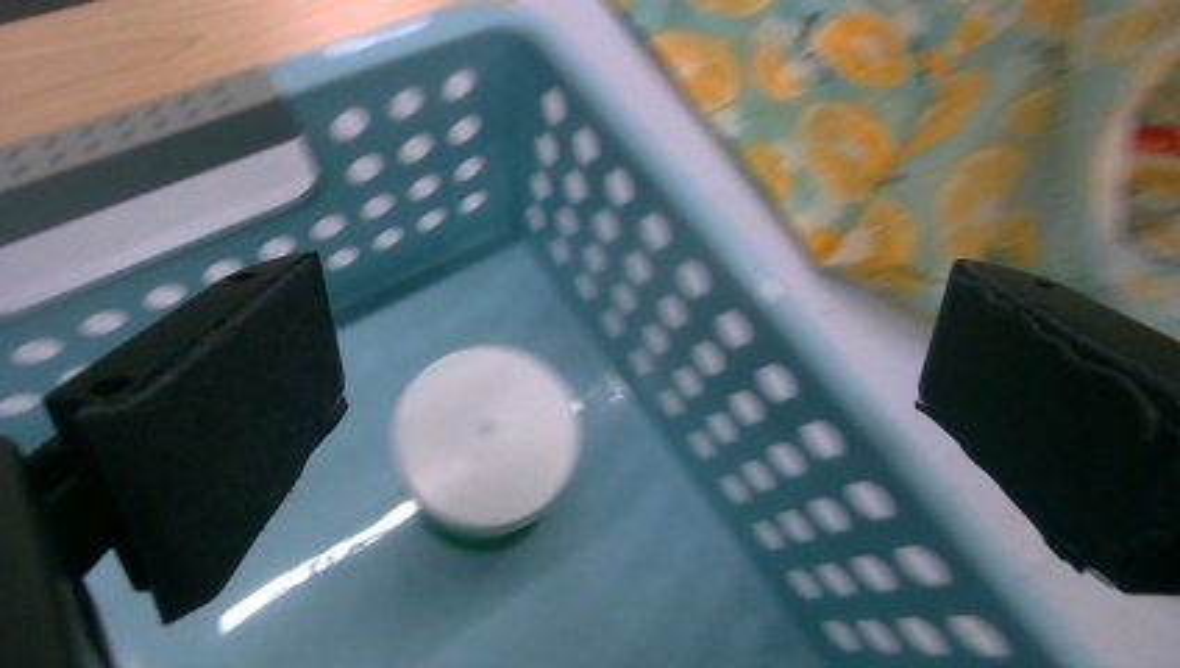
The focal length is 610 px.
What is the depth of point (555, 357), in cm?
20.0
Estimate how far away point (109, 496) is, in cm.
5.6
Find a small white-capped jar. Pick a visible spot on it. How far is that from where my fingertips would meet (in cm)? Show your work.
Where the fingertips would meet: pixel (616, 308), depth ≈ 10.8 cm
Small white-capped jar: pixel (482, 443), depth ≈ 13.0 cm
Ahead = object depth − fingertip depth = 13.0 − 10.8 = 2.2 cm
Right of the fingertips ≈ -2.8 cm
Down from the fingertips ≈ 2.8 cm
Distance = √(ahead² + right² + down²) = √(2.2² + (-2.8)² + 2.8²) = 4.5 cm
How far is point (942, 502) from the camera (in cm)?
11.0
